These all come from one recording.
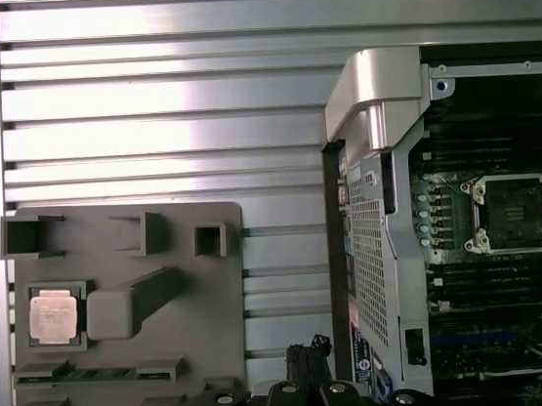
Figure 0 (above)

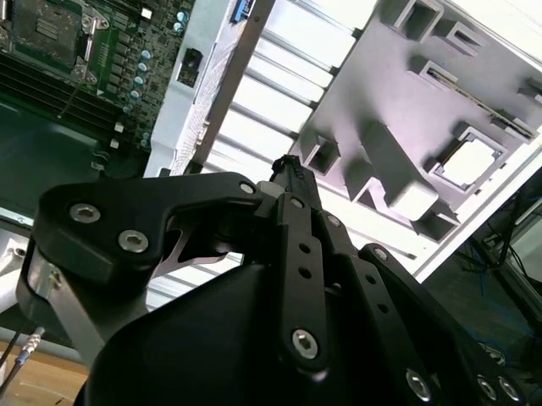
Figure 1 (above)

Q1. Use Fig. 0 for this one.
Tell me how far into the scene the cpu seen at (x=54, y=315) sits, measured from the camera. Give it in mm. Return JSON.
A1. {"result_mm": 358}

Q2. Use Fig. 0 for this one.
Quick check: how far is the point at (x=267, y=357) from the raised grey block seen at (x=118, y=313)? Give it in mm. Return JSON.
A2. {"result_mm": 187}

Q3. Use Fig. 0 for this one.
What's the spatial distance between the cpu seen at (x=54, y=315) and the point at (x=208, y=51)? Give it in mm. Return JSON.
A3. {"result_mm": 292}

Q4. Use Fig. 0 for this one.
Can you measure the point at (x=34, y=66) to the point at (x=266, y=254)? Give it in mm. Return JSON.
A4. {"result_mm": 297}

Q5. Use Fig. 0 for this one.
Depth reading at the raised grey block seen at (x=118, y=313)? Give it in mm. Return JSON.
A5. {"result_mm": 234}

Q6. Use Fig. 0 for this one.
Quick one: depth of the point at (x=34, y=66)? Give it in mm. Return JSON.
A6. {"result_mm": 392}

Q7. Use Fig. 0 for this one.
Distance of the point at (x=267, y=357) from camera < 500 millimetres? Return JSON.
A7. {"result": true}

